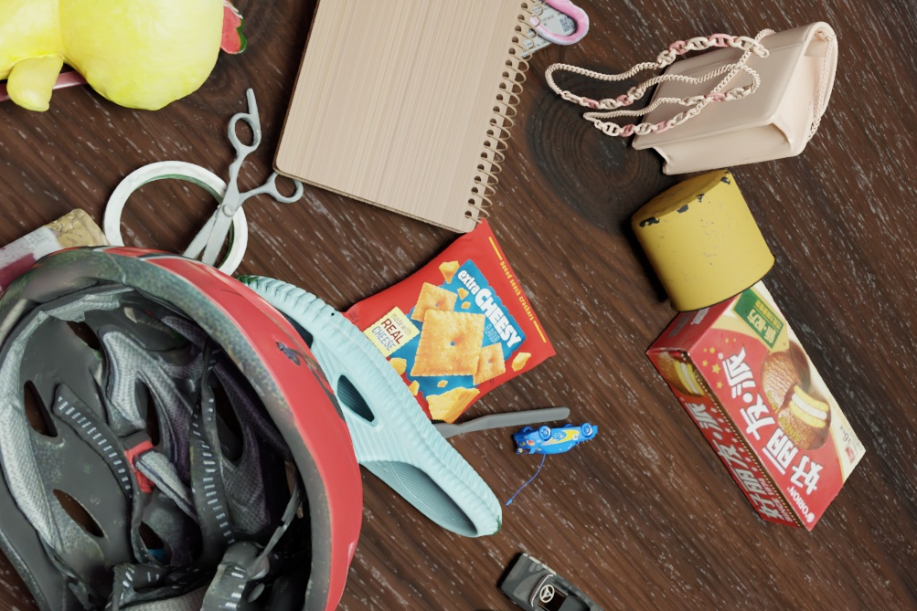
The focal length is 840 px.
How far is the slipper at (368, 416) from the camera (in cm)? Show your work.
Opposite edges: (264, 276), (473, 537)
Real span across the line of sight ≈ 23.8 cm
Apparent span = √((473 − 264)² + (537 − 276)²) = 334 px
Depth = focal length × real span / apparent span = 840 × 23.8 / 334 = 59.9 cm
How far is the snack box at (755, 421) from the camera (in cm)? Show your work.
Opposite edges: (678, 313), (820, 517)
Real span across the line of sight ≈ 24.1 cm
Apparent span = √((820 − 678)² + (517 − 313)²) = 249 px
Depth = focal length × real span / apparent span = 840 × 24.1 / 249 = 81.3 cm
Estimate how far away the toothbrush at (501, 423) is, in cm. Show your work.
Opposite edges: (438, 431), (569, 410)
Real span across the line of sight ≈ 10.9 cm
Apparent span = √((569 − 438)² + (431 − 410)²) = 133 px
Depth = focal length × real span / apparent span = 840 × 10.9 / 133 = 68.8 cm
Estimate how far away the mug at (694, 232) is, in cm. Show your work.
Opposite edges: (673, 185), (730, 297)
Real span across the line of sight ≈ 11.4 cm
Apparent span = √((730 − 673)² + (297 − 185)²) = 126 px
Depth = focal length × real span / apparent span = 840 × 11.4 / 126 = 76.0 cm
